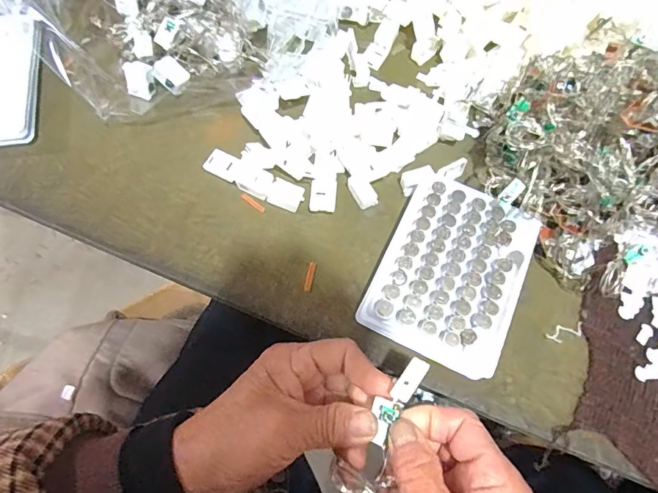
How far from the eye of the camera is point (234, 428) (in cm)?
23.3

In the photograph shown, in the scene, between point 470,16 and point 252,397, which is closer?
point 252,397

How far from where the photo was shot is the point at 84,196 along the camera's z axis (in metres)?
0.33

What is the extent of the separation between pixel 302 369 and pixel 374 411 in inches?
1.92

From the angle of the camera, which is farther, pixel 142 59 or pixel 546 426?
pixel 142 59

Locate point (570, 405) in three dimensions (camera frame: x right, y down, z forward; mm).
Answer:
(164, 108, 289)

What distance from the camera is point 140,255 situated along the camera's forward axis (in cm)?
31.2

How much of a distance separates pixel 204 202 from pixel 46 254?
2.955 ft

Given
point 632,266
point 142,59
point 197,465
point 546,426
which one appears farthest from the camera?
point 142,59

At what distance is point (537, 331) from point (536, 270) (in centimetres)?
4.8

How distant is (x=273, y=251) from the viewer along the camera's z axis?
0.33 meters

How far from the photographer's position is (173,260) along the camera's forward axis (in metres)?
0.32

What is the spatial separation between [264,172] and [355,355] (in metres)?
0.16

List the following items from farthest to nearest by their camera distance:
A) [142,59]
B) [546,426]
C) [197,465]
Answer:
[142,59], [546,426], [197,465]

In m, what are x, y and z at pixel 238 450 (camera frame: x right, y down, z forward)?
(-0.048, 0.107, 0.226)

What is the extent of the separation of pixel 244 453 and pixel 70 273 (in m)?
1.00

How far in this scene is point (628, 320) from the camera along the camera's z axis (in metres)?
0.31

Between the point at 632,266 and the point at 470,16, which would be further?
the point at 470,16

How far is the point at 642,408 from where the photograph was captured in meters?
0.29

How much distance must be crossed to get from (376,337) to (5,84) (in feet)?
1.30

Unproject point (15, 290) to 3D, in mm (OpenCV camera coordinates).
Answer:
(-722, 103, 1001)

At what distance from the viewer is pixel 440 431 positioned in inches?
9.40

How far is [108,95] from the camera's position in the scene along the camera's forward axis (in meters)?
0.36
